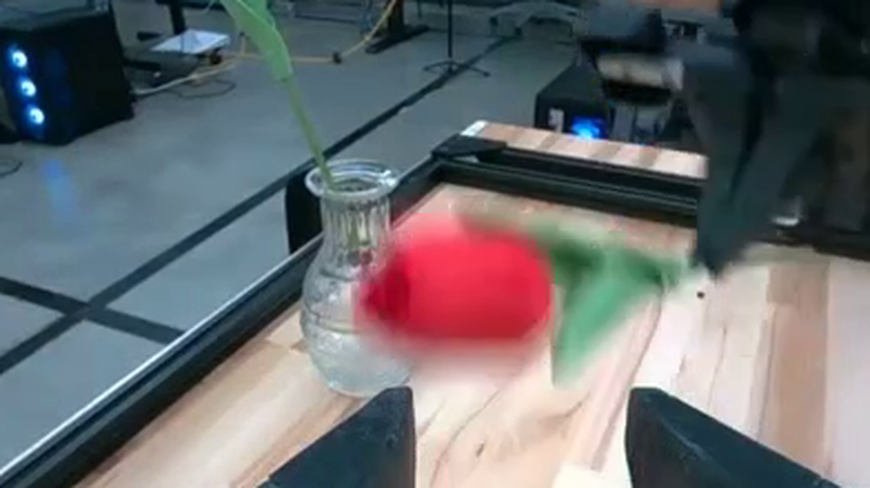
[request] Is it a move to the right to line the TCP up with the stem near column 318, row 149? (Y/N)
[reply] N.
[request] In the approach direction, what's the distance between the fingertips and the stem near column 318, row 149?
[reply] Approximately 282 millimeters.
